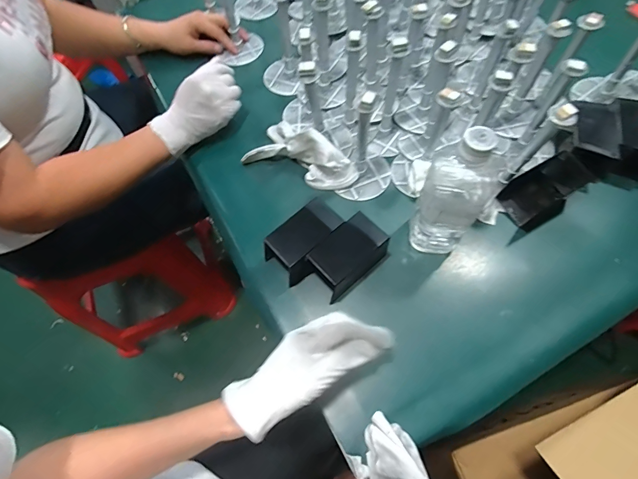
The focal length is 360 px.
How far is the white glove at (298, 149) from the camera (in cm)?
54.3
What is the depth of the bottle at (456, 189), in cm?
41.7
